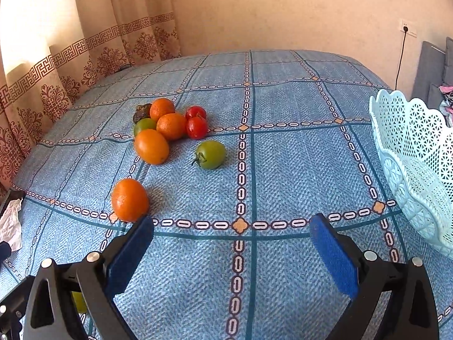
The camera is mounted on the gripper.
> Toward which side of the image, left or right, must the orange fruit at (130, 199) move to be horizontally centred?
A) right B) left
A) right
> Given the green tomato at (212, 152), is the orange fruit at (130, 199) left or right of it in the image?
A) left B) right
A) left
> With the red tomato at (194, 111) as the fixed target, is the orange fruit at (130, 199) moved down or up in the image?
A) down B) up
B) up
